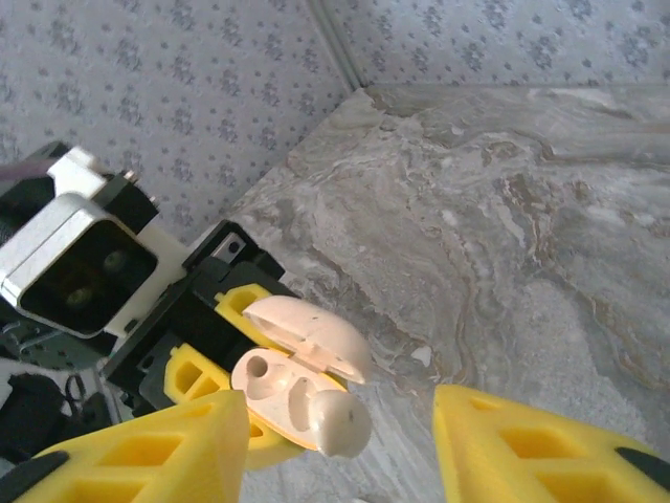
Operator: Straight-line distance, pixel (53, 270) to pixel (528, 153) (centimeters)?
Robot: 49.5 centimeters
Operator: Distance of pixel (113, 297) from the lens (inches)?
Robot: 6.2 inches
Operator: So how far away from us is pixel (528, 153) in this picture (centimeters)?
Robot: 48.9 centimeters
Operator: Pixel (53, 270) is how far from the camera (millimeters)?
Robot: 138 millimeters
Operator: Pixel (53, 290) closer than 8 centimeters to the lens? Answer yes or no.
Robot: no
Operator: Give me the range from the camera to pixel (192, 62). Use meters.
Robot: 0.703 meters
